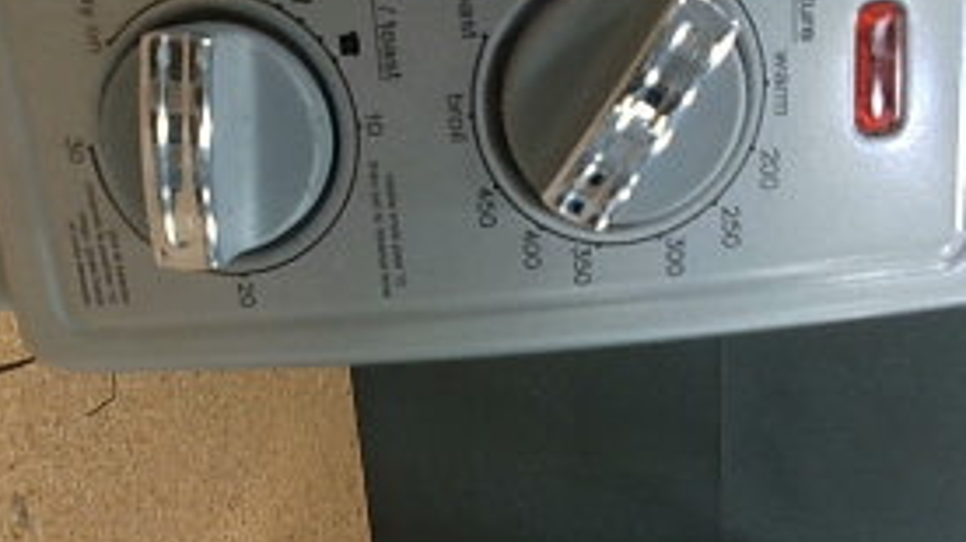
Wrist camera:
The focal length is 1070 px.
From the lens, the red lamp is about sixteen centimetres away.
